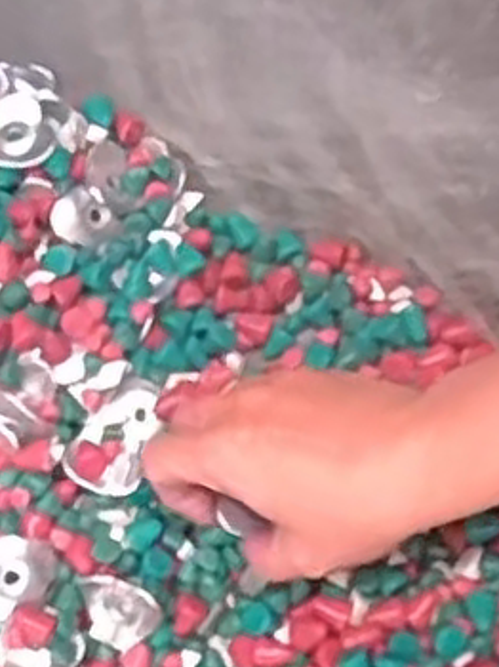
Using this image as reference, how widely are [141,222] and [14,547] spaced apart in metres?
0.159

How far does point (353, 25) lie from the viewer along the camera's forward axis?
1.753 feet

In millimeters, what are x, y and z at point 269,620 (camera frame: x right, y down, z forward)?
(8, 120, 531)

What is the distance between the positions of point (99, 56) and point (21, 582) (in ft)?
0.793

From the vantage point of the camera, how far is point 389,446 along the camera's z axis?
1.434 ft

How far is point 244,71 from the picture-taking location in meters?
0.555

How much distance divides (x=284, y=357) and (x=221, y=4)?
0.528ft

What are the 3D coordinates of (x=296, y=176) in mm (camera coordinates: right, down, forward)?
(21, -71, 567)

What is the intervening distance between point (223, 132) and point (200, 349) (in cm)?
10.0

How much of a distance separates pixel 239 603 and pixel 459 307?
160mm

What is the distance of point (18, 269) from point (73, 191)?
49 mm

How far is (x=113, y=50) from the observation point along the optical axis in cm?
57.4

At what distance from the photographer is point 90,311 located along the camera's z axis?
0.549 m

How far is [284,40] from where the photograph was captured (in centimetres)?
54.6

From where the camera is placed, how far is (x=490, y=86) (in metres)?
0.552

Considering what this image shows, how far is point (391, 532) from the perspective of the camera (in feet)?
1.449

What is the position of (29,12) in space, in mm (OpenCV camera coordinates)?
(-103, -151, 581)

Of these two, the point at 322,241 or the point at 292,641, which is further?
the point at 322,241

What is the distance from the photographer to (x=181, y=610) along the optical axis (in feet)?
1.739
